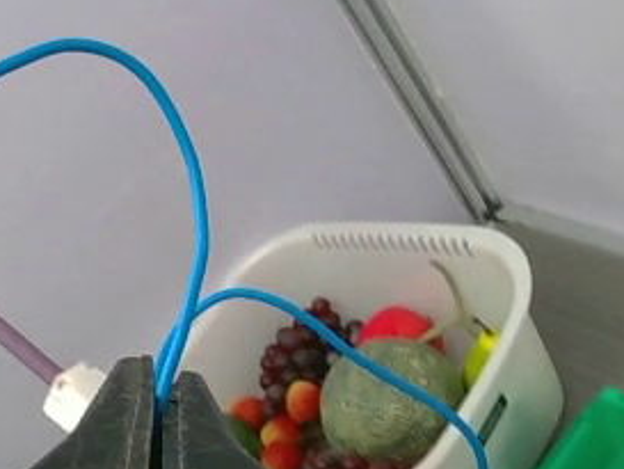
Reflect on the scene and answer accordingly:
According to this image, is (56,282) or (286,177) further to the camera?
(286,177)

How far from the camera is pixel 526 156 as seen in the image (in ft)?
3.060

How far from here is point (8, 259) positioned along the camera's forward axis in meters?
0.790

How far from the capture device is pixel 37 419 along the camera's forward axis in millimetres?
845

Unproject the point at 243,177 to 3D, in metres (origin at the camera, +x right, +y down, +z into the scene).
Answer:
(-0.070, -0.057, 0.897)

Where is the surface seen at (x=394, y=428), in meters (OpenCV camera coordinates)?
(0.063, 0.153, 0.716)

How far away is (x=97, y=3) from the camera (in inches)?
30.61

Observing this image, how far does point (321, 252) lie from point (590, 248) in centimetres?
25.5

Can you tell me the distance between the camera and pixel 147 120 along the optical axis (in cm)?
82.9

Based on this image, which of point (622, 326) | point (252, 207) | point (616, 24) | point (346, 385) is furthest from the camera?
point (252, 207)

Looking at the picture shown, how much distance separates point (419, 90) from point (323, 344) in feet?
0.937

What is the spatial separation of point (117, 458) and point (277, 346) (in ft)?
2.681

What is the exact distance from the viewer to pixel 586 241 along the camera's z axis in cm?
91.4

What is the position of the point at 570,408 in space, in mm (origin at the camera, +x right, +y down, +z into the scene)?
(211, 145, 777)

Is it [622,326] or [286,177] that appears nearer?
[622,326]

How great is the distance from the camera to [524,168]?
956mm

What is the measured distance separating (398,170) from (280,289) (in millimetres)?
190

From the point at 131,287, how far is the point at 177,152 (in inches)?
5.46

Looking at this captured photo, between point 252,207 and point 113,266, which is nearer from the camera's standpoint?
point 113,266

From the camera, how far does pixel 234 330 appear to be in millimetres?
907

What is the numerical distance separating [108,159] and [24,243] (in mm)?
111

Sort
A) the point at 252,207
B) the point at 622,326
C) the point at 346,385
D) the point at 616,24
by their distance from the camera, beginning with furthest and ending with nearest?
the point at 252,207 → the point at 622,326 → the point at 346,385 → the point at 616,24

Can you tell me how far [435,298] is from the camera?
835 mm
